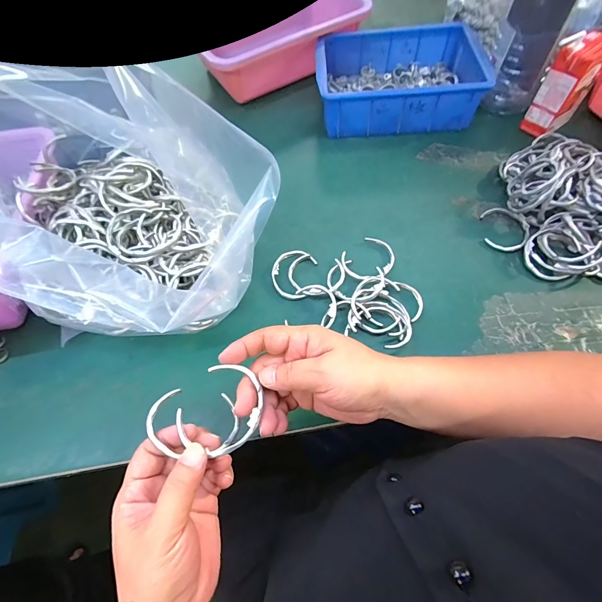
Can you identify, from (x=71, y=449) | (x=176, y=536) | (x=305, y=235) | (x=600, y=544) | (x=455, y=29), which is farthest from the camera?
(x=455, y=29)

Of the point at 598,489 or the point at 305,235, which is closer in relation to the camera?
the point at 598,489

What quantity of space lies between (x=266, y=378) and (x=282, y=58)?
1.771 feet

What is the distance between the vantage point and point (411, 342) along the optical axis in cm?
35.0

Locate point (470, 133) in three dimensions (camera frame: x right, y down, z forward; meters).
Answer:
(0.259, -0.257, 0.493)

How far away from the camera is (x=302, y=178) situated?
1.591 ft

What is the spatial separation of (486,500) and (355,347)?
0.115 metres

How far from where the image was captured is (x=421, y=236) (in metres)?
0.413

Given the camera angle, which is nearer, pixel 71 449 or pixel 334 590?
pixel 334 590

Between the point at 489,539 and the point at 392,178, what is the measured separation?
42.9 centimetres

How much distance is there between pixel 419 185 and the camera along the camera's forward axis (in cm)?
45.6

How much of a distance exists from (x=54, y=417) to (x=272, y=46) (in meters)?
0.588

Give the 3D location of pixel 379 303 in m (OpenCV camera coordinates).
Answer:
(0.087, 0.003, 0.360)

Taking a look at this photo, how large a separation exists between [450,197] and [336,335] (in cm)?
31.6

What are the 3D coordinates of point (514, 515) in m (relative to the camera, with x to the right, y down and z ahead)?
(0.107, 0.107, 0.162)

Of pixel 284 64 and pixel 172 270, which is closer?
pixel 172 270

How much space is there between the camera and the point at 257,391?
245 mm

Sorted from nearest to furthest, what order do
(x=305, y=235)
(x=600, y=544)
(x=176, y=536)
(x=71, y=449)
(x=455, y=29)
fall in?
1. (x=600, y=544)
2. (x=176, y=536)
3. (x=71, y=449)
4. (x=305, y=235)
5. (x=455, y=29)

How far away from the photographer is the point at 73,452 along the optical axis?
0.316 metres

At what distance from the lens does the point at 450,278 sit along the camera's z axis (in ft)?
1.241

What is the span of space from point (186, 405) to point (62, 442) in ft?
0.409

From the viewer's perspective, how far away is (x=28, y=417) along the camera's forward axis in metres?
0.337

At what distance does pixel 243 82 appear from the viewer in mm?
535
